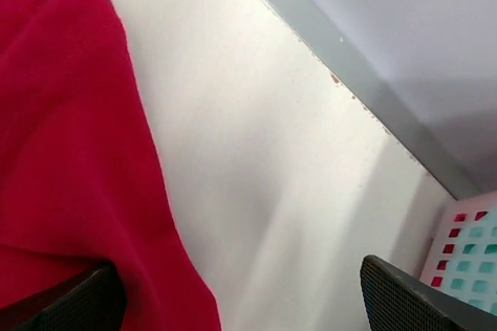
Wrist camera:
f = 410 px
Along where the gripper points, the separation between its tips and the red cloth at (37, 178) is 0.007 meters.
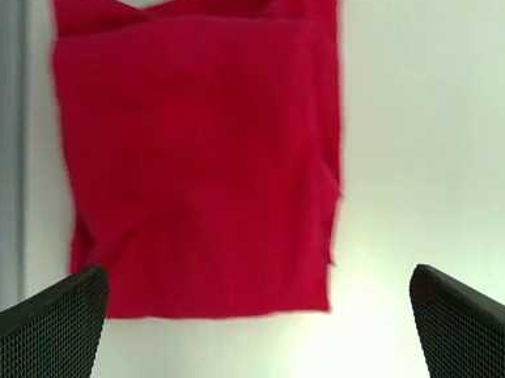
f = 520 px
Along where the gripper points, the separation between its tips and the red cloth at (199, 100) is 0.183 meters.
